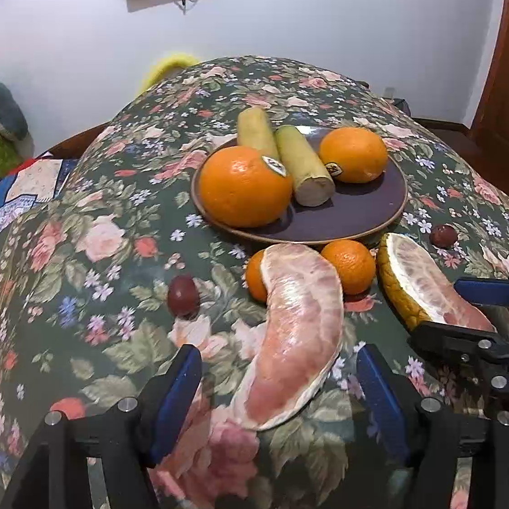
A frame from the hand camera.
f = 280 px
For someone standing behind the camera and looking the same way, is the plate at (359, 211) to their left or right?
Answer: right
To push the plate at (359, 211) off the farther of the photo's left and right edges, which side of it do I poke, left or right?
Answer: right
